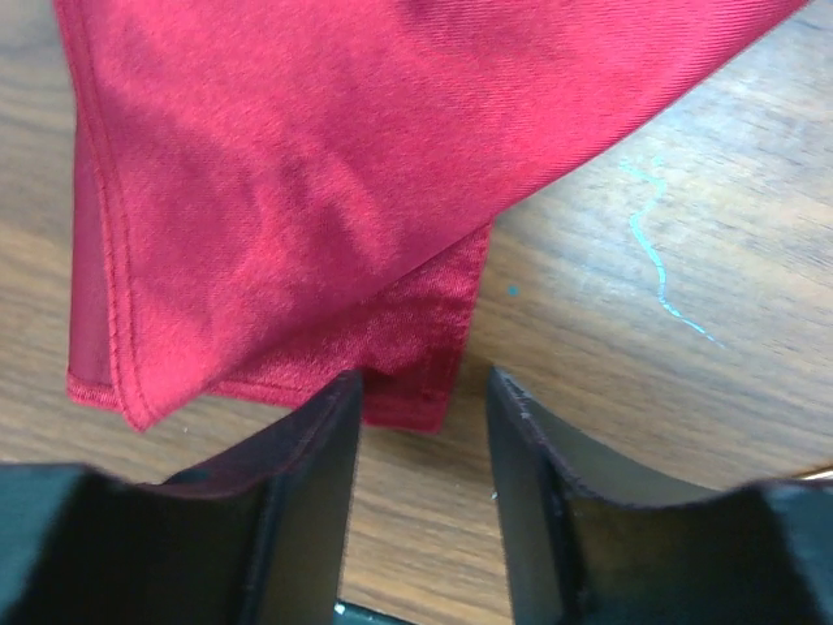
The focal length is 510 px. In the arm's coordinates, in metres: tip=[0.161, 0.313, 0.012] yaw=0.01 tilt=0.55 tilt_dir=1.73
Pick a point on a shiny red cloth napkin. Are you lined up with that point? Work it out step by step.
Shiny red cloth napkin: pixel (300, 166)
Spot straight below the gripper: (423, 378)
Gap right in the picture ≈ -0.028 m
Gap up in the picture ≈ 0.060 m
Picture right, in the arm's axes = (cos(yaw), sin(yaw)) = (cos(0.01), sin(0.01)) = (1.000, 0.010)
Picture up, in the arm's axes = (-sin(yaw), cos(yaw)) = (-0.010, 1.000)
Move = gap right * picture right + gap up * picture up = -0.028 * (1.000, 0.010) + 0.060 * (-0.010, 1.000) = (-0.029, 0.060) m
New position = tip + move = (0.161, 0.313) + (-0.029, 0.060) = (0.132, 0.373) m
Length of the move = sqrt((-0.029)^2 + 0.060^2) = 0.067 m
Lined up (within 0.02 m)? 0.067 >= 0.02, so no
